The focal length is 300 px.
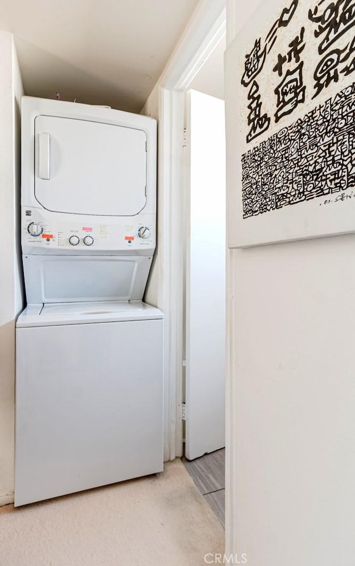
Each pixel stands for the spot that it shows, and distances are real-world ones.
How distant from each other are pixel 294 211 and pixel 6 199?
1413 mm

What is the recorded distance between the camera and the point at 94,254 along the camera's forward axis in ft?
6.02

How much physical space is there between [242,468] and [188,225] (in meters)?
1.33

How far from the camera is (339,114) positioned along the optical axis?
0.60 meters

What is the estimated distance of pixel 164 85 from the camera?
179 centimetres

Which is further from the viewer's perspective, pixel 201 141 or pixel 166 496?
pixel 201 141

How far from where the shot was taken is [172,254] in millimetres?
1908

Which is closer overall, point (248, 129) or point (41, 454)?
point (248, 129)

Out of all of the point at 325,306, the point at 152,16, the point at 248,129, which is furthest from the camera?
the point at 152,16

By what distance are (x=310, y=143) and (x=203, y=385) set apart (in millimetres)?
1601

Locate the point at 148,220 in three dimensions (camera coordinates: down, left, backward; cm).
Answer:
(-39, 18, -191)

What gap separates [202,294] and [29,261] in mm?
1040

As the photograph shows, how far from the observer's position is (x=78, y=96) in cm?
205

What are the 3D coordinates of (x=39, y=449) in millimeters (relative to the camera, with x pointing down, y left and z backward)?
(833, 693, -1515)

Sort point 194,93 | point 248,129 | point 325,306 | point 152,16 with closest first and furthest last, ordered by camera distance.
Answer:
point 325,306 → point 248,129 → point 152,16 → point 194,93

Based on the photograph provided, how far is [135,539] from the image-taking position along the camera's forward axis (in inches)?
52.6

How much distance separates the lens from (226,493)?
108 cm

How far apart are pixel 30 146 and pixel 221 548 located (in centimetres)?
214

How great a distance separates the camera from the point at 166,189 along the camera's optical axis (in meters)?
1.89

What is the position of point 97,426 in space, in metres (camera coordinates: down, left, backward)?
(0.77, 0.43, -1.62)

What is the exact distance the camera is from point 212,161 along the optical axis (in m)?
1.93

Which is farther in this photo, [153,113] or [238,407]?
[153,113]

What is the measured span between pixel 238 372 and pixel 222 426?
1176 millimetres
